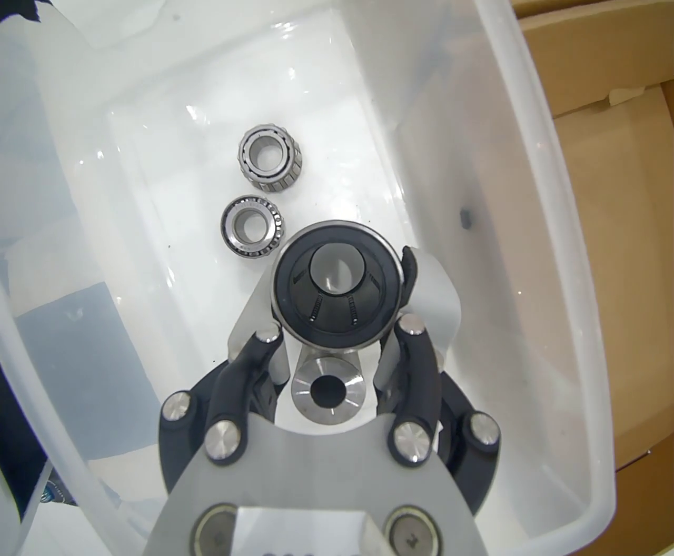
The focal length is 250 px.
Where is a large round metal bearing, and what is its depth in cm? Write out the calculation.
Location: (270, 157)
Opposite edges: (247, 131), (291, 183)
Apparent size = √((291 − 247)² + (183 − 131)²) = 68 px
Real size ≈ 3.9 cm
Depth = focal length × real size / apparent size = 250 × 3.9 / 68 = 14.3 cm
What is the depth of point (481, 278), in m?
0.117
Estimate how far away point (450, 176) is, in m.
0.111
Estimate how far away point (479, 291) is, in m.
0.122
